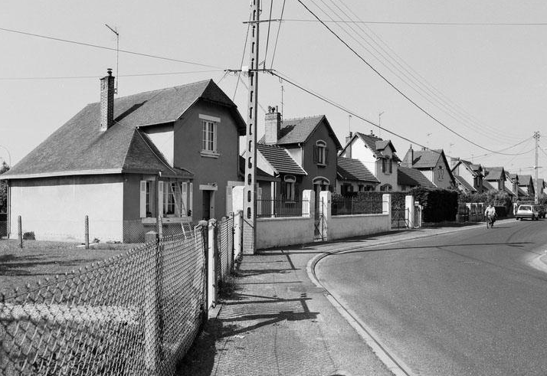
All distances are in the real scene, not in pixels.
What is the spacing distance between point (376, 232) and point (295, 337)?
22.9m

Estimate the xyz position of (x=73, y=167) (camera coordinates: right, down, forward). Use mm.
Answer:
(-8617, -894, 21839)

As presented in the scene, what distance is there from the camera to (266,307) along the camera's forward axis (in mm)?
8606

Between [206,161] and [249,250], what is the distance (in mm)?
8886

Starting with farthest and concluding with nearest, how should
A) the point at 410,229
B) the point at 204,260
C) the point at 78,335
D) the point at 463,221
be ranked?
the point at 463,221, the point at 410,229, the point at 204,260, the point at 78,335

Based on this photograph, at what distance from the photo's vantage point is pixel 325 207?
77.4 feet

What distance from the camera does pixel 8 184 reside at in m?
24.8

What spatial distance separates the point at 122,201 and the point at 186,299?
14.9 m

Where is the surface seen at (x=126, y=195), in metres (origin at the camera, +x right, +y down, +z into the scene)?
(-5.96, 0.31, 20.45)

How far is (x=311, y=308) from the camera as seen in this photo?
344 inches

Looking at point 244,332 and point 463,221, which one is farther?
point 463,221

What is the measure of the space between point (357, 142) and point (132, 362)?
4686 centimetres

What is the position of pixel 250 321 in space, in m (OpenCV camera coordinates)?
(-0.34, 2.00, 7.61)

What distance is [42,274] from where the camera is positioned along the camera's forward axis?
11.2m

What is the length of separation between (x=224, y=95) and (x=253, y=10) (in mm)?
9370

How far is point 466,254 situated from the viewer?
17643 millimetres

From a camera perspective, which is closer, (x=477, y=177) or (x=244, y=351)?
(x=244, y=351)

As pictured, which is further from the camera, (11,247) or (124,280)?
(11,247)

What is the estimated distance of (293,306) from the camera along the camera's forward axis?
28.8 feet

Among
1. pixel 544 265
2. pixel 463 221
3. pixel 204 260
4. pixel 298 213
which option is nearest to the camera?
pixel 204 260

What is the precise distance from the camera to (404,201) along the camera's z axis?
3543 centimetres

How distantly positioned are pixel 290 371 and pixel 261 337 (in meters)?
1.38

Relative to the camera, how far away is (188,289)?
6.50m
